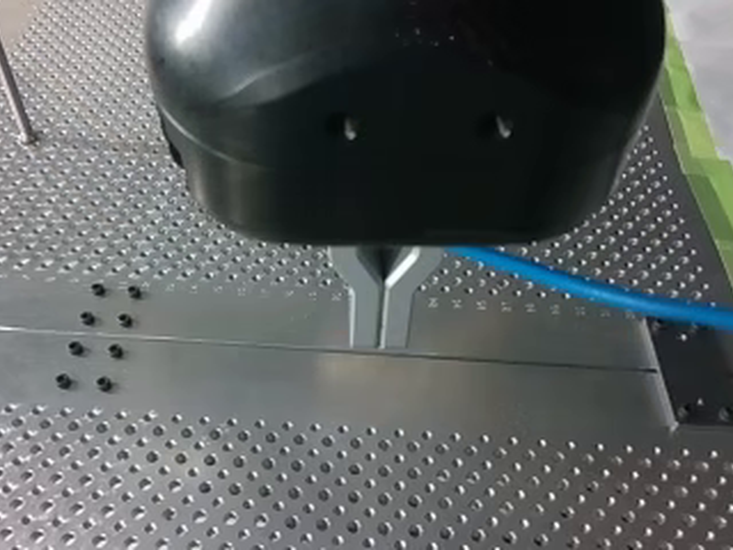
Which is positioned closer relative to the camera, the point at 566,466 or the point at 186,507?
the point at 186,507

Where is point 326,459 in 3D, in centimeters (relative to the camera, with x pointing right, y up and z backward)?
(-2.8, -12.8, -47.7)

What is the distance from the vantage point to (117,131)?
70.7 centimetres

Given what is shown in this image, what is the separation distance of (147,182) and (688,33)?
0.69m

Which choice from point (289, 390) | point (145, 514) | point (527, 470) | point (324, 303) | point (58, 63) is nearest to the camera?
point (145, 514)

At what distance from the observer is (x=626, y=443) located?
0.50 m

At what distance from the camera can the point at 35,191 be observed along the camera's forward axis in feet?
2.10

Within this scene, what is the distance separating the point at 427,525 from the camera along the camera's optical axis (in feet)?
1.48

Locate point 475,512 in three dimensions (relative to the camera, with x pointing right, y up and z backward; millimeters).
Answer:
(71, -156, -458)

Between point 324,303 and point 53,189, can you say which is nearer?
point 324,303

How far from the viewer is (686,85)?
815 mm

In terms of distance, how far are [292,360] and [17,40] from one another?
569 millimetres

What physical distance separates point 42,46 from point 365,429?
61.7 cm

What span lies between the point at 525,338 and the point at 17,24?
0.71 meters

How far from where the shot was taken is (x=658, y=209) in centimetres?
67.1

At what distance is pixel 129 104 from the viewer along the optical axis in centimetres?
74.0

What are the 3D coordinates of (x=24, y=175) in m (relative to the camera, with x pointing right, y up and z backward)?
(-0.327, 0.095, -0.655)

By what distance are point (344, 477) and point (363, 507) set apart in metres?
0.02

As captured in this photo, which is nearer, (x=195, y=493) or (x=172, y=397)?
(x=195, y=493)

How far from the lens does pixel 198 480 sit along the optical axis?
46.0 centimetres

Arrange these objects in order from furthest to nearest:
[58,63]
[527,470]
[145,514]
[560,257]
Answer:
[58,63] → [560,257] → [527,470] → [145,514]

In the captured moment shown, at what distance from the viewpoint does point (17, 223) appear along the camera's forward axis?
612 mm

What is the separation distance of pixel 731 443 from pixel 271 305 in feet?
1.16
